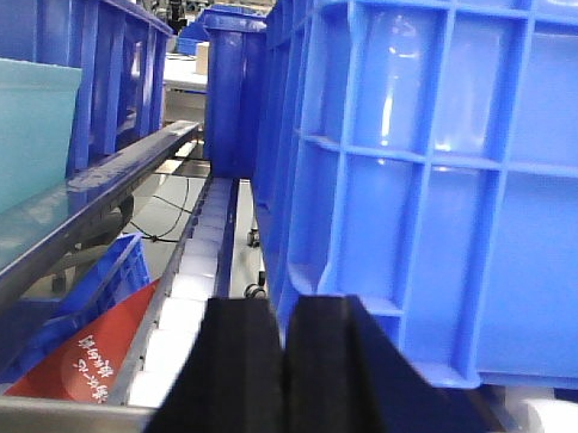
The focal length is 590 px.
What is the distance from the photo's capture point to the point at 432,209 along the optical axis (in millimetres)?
218

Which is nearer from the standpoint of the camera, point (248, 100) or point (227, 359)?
point (227, 359)

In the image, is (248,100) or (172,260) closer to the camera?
(172,260)

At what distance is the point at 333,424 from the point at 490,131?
0.518ft

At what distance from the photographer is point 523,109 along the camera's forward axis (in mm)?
211

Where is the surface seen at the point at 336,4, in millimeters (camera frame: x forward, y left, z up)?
(209, -17, 76)

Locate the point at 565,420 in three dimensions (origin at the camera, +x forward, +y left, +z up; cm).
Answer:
(23.7, -10.6, -7.8)

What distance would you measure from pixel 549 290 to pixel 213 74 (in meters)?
0.494

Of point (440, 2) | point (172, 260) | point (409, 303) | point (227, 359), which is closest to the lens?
point (227, 359)

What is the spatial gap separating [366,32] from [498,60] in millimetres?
47

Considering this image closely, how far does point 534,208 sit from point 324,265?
0.266 ft

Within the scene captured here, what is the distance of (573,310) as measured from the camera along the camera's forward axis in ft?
0.791

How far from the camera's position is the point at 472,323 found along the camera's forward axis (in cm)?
22.8

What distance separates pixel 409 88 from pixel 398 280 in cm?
7.1

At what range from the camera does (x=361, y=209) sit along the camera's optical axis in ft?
0.714

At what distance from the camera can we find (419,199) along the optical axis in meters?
0.212

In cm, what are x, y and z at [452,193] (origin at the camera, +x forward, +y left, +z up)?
(21.6, -5.9, 0.8)

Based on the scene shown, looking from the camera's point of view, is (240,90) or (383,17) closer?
(383,17)

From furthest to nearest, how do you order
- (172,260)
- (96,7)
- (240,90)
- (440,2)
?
(240,90)
(96,7)
(172,260)
(440,2)

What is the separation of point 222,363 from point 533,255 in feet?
0.577

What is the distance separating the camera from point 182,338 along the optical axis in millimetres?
299

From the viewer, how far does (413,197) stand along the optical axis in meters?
0.214

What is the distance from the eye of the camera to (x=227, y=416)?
7.8 centimetres
